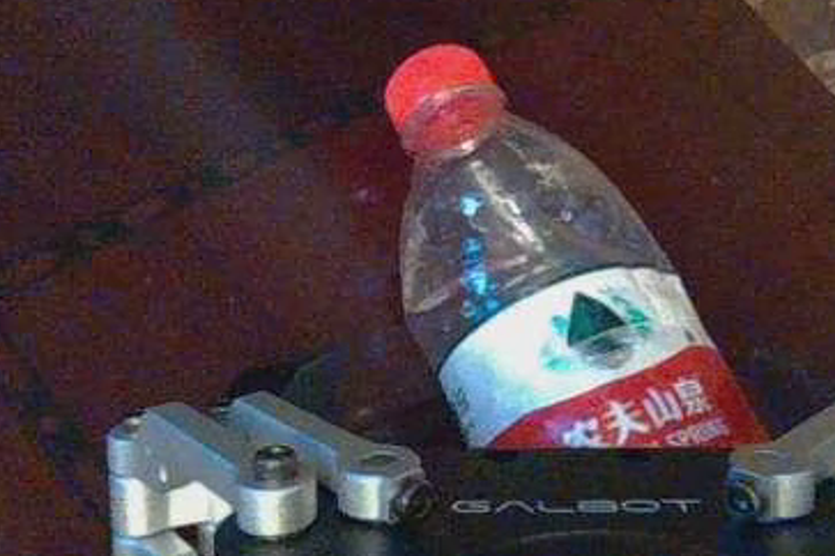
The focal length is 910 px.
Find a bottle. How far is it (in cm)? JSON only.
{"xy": [539, 302], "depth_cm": 20.2}
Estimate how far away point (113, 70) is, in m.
0.245
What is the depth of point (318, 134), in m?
0.268
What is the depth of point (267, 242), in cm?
23.9
